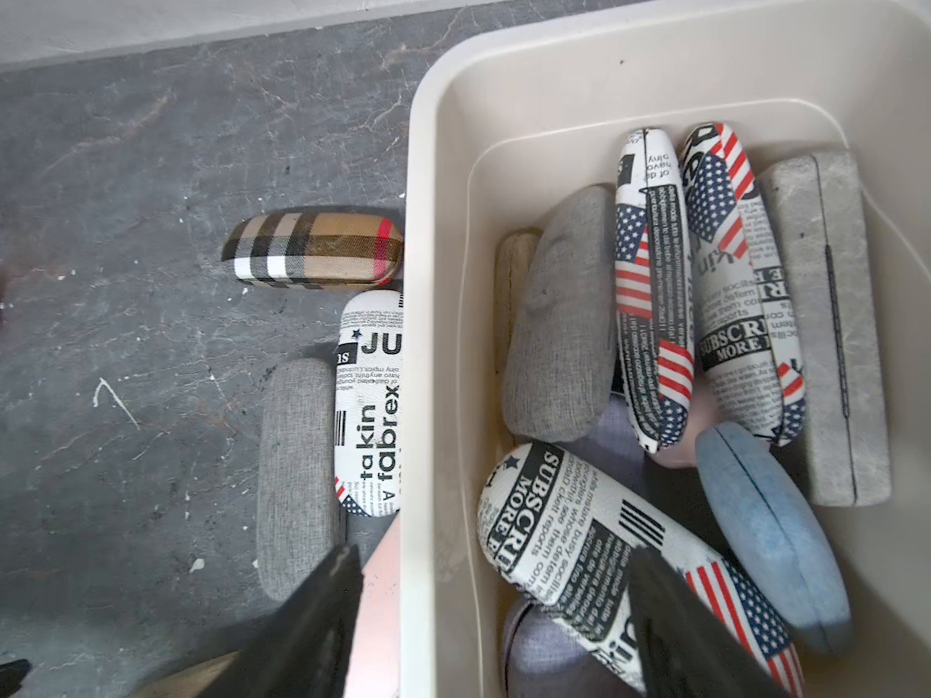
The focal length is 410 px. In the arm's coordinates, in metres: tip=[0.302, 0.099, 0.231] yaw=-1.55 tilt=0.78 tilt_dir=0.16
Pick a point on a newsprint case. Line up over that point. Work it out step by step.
Newsprint case: pixel (585, 547)
Where the gripper would land: (529, 523)
Gap right in the image ≈ 0.022 m
Gap up in the image ≈ -0.008 m
Image right, in the arm's axes = (cos(yaw), sin(yaw)) = (cos(-1.55), sin(-1.55)) = (0.021, -1.000)
Image up, in the arm's axes = (-sin(yaw), cos(yaw)) = (1.000, 0.021)
Move = gap right * image right + gap up * image up = 0.022 * (0.021, -1.000) + (-0.008) * (1.000, 0.021) = (-0.008, -0.022) m
Goal = tip + move = (0.302, 0.099) + (-0.008, -0.022) = (0.294, 0.077) m
Distance to move = sqrt((-0.008)^2 + (-0.022)^2) = 0.023 m
Lined up to begin with (within 0.02 m)? 0.023 >= 0.02, so no
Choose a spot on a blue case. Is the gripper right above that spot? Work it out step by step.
Blue case: pixel (764, 534)
Where the gripper would land: (529, 523)
Gap right in the image ≈ 0.089 m
Gap up in the image ≈ -0.002 m
Image right, in the arm's axes = (cos(yaw), sin(yaw)) = (cos(-1.55), sin(-1.55)) = (0.021, -1.000)
Image up, in the arm's axes = (-sin(yaw), cos(yaw)) = (1.000, 0.021)
Move = gap right * image right + gap up * image up = 0.089 * (0.021, -1.000) + (-0.002) * (1.000, 0.021) = (0.000, -0.089) m
Goal = tip + move = (0.302, 0.099) + (0.000, -0.089) = (0.302, 0.010) m
Distance to move = sqrt(0.000^2 + (-0.089)^2) = 0.089 m
Lined up (within 0.02 m)? 0.089 >= 0.02, so no
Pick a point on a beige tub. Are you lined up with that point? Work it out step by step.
Beige tub: pixel (427, 278)
Where the gripper would land: (529, 523)
Gap right in the image ≈ -0.038 m
Gap up in the image ≈ 0.089 m
Image right, in the arm's axes = (cos(yaw), sin(yaw)) = (cos(-1.55), sin(-1.55)) = (0.021, -1.000)
Image up, in the arm's axes = (-sin(yaw), cos(yaw)) = (1.000, 0.021)
Move = gap right * image right + gap up * image up = -0.038 * (0.021, -1.000) + 0.089 * (1.000, 0.021) = (0.088, 0.040) m
Goal = tip + move = (0.302, 0.099) + (0.088, 0.040) = (0.390, 0.139) m
Distance to move = sqrt(0.088^2 + 0.040^2) = 0.097 m
Lined up (within 0.02 m)? 0.097 >= 0.02, so no
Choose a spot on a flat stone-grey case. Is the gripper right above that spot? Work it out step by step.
Flat stone-grey case: pixel (828, 329)
Where the gripper would land: (529, 523)
Gap right in the image ≈ 0.141 m
Gap up in the image ≈ 0.079 m
Image right, in the arm's axes = (cos(yaw), sin(yaw)) = (cos(-1.55), sin(-1.55)) = (0.021, -1.000)
Image up, in the arm's axes = (-sin(yaw), cos(yaw)) = (1.000, 0.021)
Move = gap right * image right + gap up * image up = 0.141 * (0.021, -1.000) + 0.079 * (1.000, 0.021) = (0.082, -0.139) m
Goal = tip + move = (0.302, 0.099) + (0.082, -0.139) = (0.384, -0.040) m
Distance to move = sqrt(0.082^2 + (-0.139)^2) = 0.161 m
Lined up (within 0.02 m)? 0.161 >= 0.02, so no
